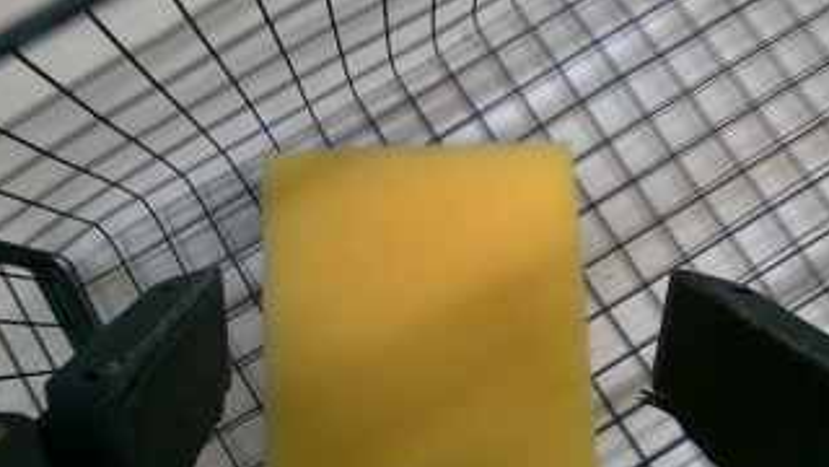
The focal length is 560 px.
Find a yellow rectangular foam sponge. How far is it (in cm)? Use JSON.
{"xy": [428, 408], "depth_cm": 11.6}
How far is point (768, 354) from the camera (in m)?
0.07
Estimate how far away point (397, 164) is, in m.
0.12
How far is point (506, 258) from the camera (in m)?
0.12
